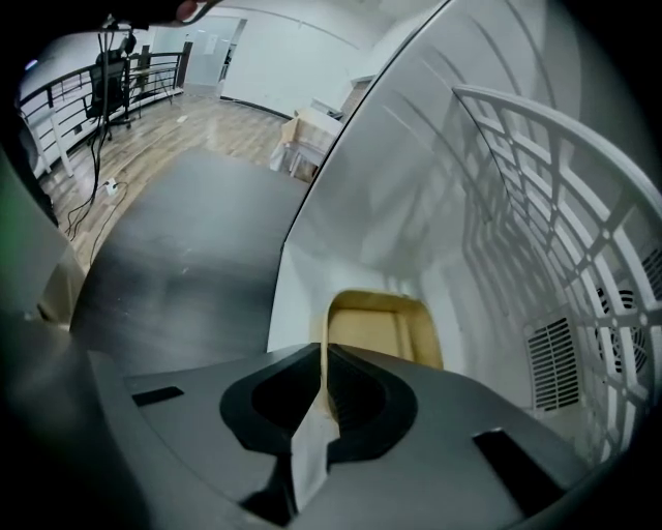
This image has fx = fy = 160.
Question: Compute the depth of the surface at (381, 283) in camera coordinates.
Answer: It's roughly 22.7cm from the lens.

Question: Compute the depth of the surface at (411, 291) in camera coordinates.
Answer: It's roughly 23.1cm from the lens.

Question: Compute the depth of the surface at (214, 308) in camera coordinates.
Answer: It's roughly 16.1cm from the lens.

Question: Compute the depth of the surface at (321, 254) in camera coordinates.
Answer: It's roughly 19.3cm from the lens.

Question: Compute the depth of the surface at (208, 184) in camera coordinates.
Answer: It's roughly 23.1cm from the lens.

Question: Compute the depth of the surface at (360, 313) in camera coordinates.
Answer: It's roughly 16.5cm from the lens.

